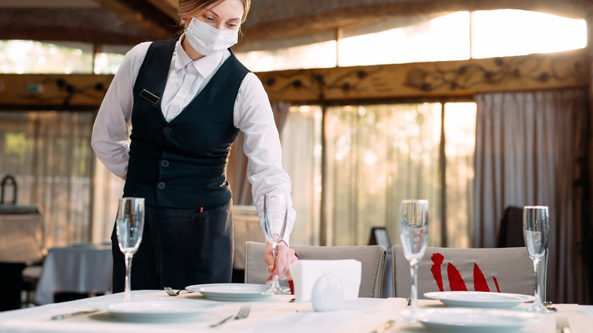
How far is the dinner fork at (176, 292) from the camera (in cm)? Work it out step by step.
Endpoints: (163, 289), (191, 293)
Physical span ~ 6.3 cm
Apparent span = sqrt((191 - 163)**2 + (293 - 289)**2) = 28 px
Focal length ~ 630 px
Distance from the camera = focal length * physical span / apparent span = 630 * 6.3 / 28 = 141.8 cm
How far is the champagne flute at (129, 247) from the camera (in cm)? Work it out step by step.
Endpoints: (134, 197), (125, 300)
Physical span ~ 19.0 cm
Apparent span = sqrt((134 - 125)**2 + (300 - 197)**2) = 103 px
Distance from the camera = focal length * physical span / apparent span = 630 * 19.0 / 103 = 116.2 cm
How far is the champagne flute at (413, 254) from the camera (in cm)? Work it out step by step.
Endpoints: (414, 199), (411, 319)
Physical span ~ 20.7 cm
Apparent span = sqrt((414 - 411)**2 + (319 - 199)**2) = 120 px
Distance from the camera = focal length * physical span / apparent span = 630 * 20.7 / 120 = 108.7 cm
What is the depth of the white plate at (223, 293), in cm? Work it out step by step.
Endpoints: (185, 289), (268, 289)
Physical span ~ 18.1 cm
Apparent span = 268 - 185 = 83 px
Distance from the camera = focal length * physical span / apparent span = 630 * 18.1 / 83 = 137.4 cm
